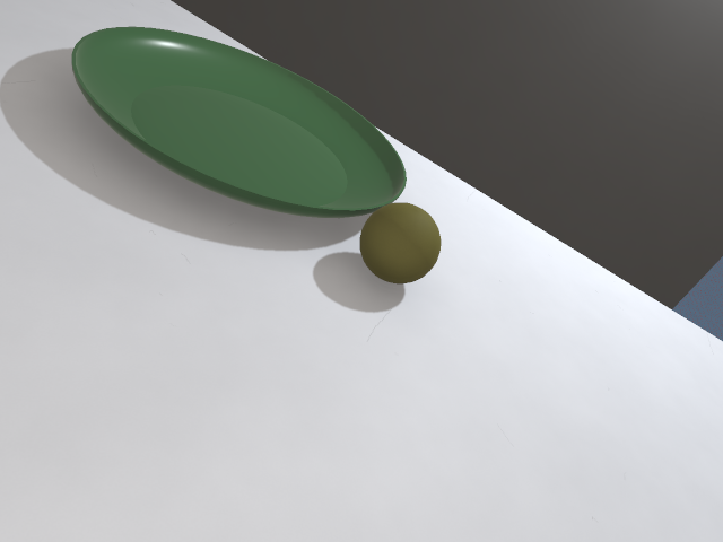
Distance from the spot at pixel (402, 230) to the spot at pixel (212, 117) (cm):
21.5
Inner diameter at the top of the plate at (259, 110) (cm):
26.0
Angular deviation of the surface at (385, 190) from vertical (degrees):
52
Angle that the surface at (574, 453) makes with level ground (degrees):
0
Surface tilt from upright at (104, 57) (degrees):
52
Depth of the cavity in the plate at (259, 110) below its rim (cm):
2.9
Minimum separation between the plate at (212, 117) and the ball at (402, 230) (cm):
0.7
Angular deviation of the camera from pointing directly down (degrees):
59
